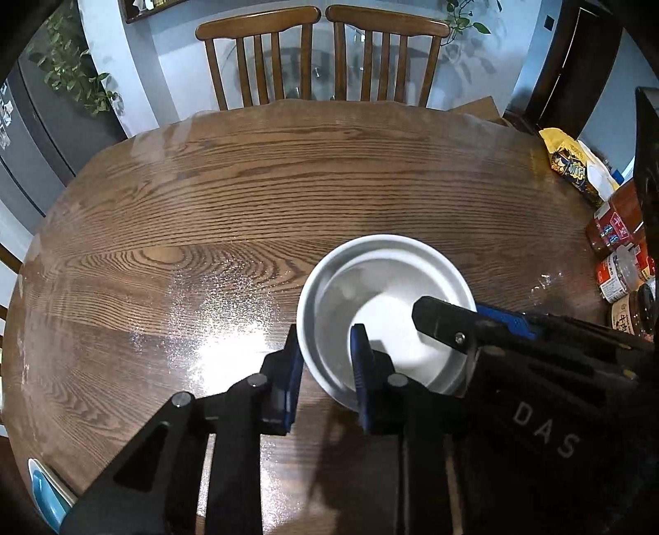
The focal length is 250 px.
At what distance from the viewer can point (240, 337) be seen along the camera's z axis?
0.515 feet

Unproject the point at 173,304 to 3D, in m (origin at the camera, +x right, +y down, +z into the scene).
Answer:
(-0.121, 0.027, 0.166)

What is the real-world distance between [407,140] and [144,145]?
378mm

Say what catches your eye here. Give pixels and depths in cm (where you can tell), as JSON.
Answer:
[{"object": "blue dish", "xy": [41, 489]}, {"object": "table", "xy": [288, 185], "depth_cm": 21.9}, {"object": "white bowl", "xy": [385, 312], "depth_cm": 12.7}]

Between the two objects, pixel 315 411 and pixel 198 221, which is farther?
pixel 198 221

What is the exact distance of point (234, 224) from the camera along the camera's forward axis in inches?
7.84

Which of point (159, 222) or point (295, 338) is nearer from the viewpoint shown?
point (295, 338)

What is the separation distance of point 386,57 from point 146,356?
1.019 meters

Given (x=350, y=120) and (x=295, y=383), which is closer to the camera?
(x=295, y=383)

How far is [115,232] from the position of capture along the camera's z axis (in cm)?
19.9

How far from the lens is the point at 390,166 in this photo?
0.767 ft

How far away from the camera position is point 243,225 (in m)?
0.198

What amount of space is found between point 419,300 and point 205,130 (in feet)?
1.096

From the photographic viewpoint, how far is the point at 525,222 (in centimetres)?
20.9

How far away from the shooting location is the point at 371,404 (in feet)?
0.220

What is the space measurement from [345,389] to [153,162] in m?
0.342

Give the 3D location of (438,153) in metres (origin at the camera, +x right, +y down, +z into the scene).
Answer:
(0.124, -0.133, 0.250)

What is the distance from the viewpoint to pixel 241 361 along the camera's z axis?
0.490 ft
